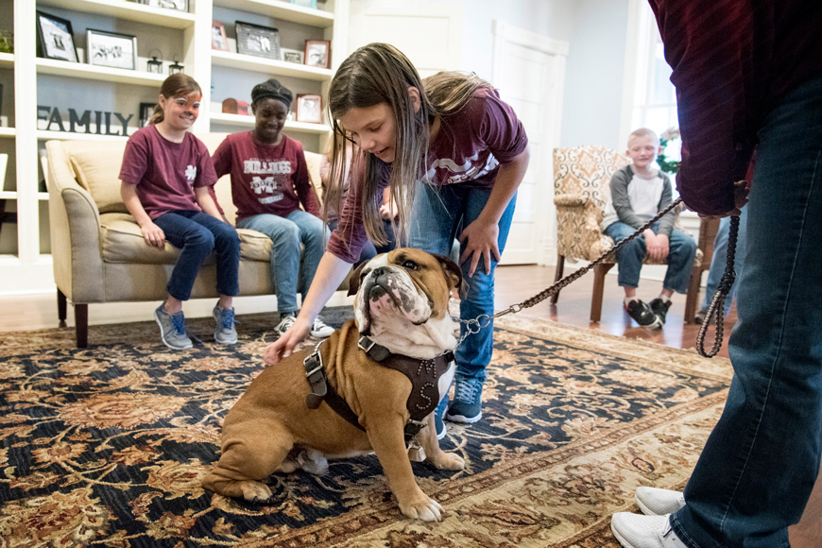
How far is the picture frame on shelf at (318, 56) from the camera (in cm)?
494.9
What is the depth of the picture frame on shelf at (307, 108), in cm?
498.8
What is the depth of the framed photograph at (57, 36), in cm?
389.5
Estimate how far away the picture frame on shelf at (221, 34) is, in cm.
454.1
